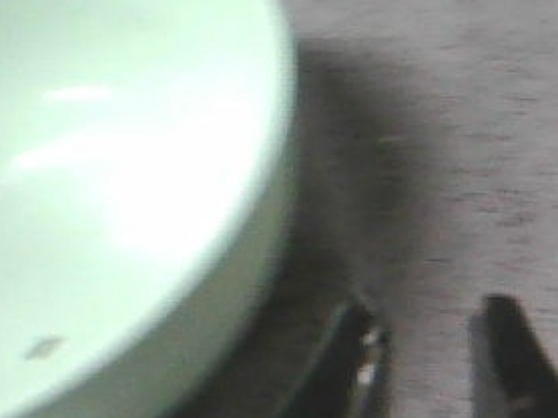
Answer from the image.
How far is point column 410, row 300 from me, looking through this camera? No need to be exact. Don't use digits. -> Three hundred twenty-one millimetres.
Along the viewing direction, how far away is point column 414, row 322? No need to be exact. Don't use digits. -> Three hundred sixteen millimetres.
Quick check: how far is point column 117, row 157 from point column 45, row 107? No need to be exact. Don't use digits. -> Thirty-one millimetres.
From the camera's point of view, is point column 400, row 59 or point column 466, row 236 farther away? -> Point column 400, row 59.
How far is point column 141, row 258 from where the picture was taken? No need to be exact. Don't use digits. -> Three hundred forty-three millimetres.
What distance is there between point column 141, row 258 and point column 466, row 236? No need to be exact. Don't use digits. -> One hundred nine millimetres.
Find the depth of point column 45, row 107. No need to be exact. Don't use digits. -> Three hundred sixty-six millimetres.
